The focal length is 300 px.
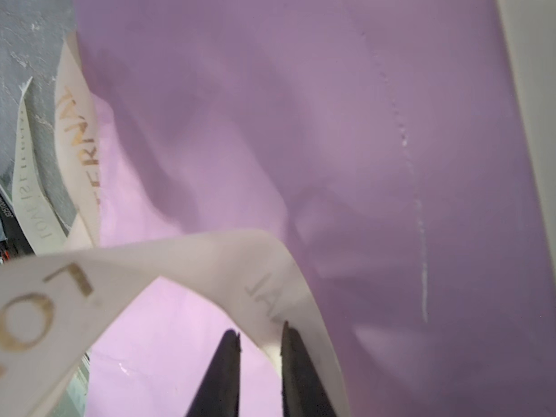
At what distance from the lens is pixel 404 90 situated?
0.233ft

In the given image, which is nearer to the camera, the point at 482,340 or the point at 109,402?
the point at 482,340

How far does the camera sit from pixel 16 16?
0.731 ft

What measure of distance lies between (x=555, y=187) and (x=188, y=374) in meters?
0.155

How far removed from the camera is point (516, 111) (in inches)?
2.48

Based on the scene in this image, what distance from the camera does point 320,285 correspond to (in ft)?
0.329

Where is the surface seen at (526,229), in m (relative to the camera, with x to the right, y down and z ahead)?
(0.052, 0.004, 0.069)

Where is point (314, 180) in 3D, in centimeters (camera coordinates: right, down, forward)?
(1.0, -0.8, 9.1)

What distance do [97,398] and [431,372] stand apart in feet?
0.621

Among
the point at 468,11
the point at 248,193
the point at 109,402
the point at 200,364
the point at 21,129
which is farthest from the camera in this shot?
the point at 21,129

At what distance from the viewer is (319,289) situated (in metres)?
0.101

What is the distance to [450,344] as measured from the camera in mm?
84

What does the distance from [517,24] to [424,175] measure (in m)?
0.033

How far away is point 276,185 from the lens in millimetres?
97

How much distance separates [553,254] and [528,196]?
0.012 meters

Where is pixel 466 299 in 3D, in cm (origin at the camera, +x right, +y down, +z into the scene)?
(4.5, 2.0, 8.0)

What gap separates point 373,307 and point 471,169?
44 mm

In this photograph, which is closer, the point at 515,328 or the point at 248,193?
the point at 515,328

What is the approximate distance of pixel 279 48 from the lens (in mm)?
79

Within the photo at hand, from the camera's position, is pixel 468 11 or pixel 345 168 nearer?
pixel 468 11

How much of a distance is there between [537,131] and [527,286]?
32 millimetres

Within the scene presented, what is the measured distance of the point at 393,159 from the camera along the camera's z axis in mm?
78

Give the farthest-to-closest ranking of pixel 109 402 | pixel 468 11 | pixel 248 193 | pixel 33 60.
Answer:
pixel 33 60 → pixel 109 402 → pixel 248 193 → pixel 468 11
